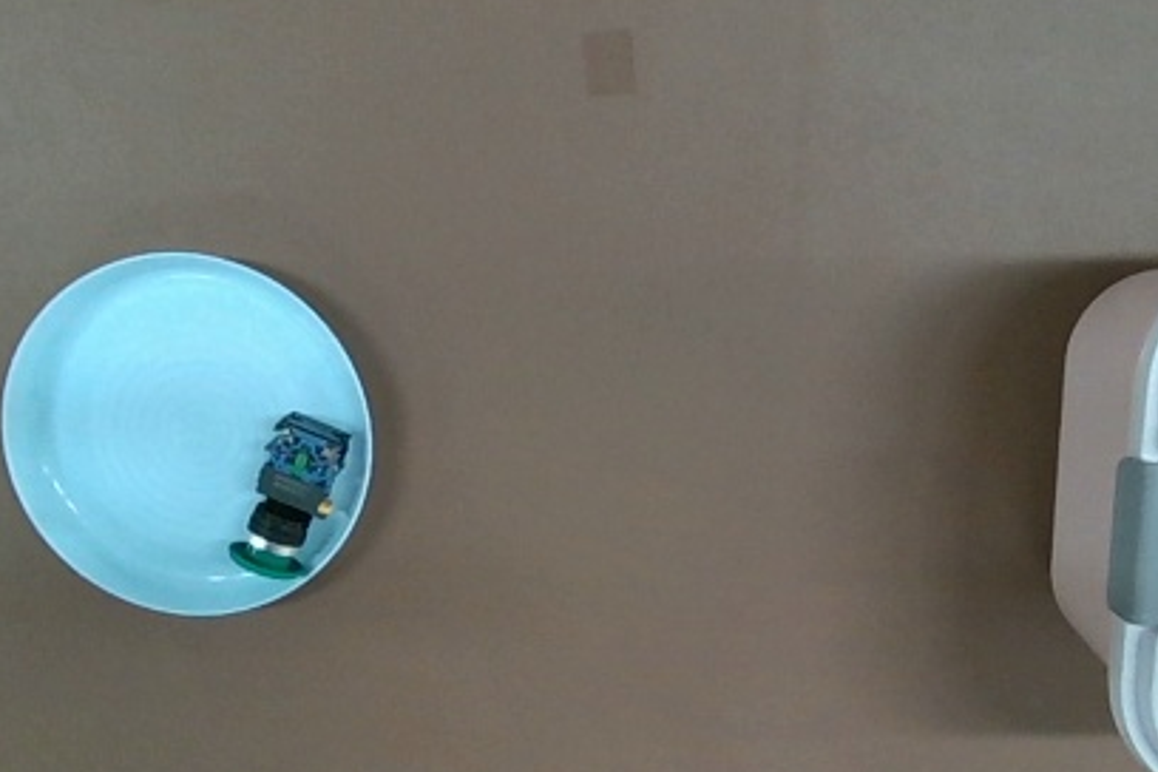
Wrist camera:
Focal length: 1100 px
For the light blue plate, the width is 0.183m.
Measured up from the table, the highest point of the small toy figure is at 0.031m.
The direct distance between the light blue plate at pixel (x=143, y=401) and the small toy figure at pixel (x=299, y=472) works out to 0.094m.
